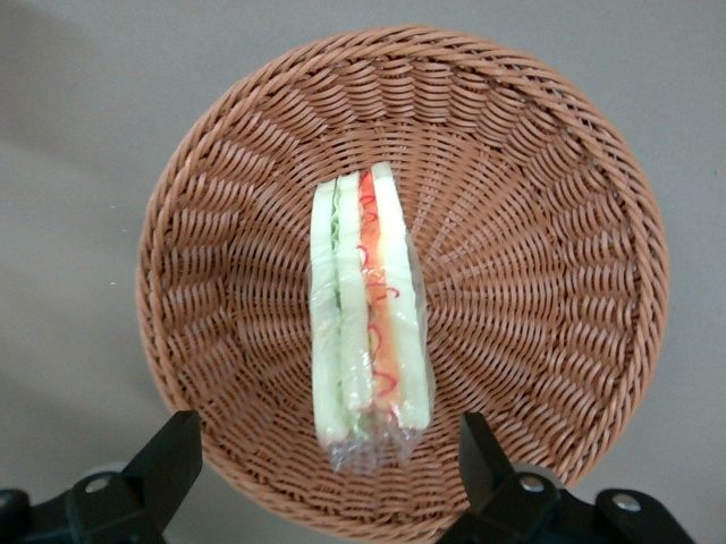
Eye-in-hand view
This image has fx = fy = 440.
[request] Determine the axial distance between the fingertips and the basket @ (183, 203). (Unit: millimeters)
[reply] 97mm.
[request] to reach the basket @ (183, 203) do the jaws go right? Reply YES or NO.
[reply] NO.
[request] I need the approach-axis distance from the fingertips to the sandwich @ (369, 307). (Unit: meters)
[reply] 0.039m.
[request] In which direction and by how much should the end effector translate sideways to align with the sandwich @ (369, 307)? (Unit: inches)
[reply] 0.5in right.
